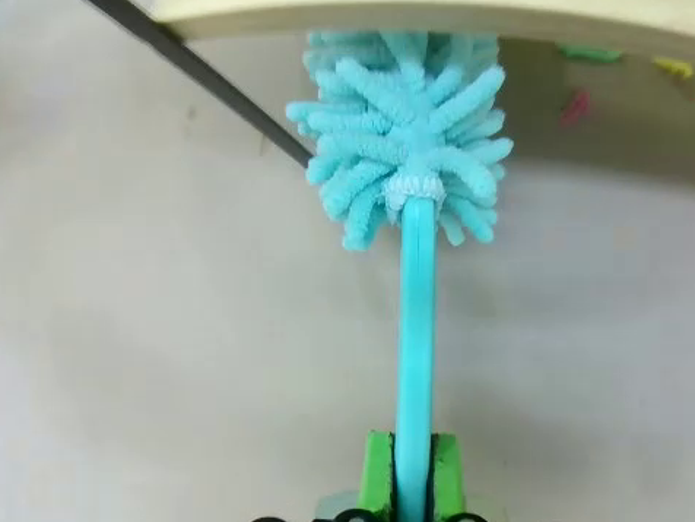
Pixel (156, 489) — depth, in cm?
around 31.8 cm
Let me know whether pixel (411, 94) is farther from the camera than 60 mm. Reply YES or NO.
YES
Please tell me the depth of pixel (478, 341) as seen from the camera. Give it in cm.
around 25.0 cm
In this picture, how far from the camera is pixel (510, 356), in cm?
around 24.3 cm
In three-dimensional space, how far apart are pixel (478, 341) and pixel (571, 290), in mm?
around 51 mm
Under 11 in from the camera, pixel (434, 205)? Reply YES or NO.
YES
